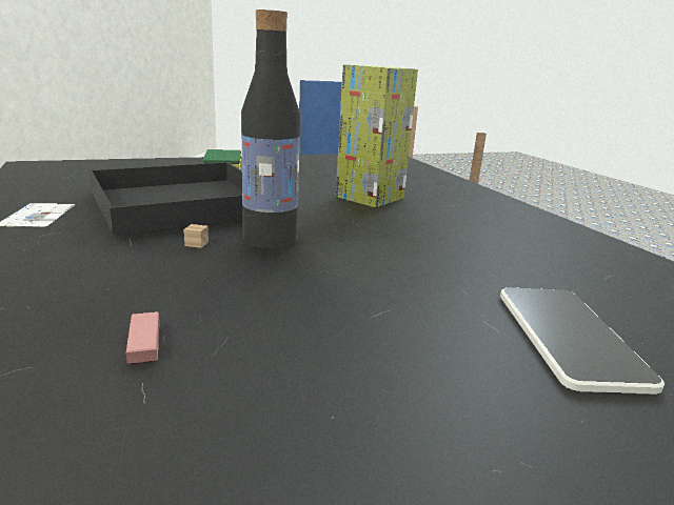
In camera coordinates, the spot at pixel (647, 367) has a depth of 34.1cm.
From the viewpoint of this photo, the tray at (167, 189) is 70.7cm away.
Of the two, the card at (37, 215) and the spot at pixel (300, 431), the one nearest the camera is the spot at pixel (300, 431).
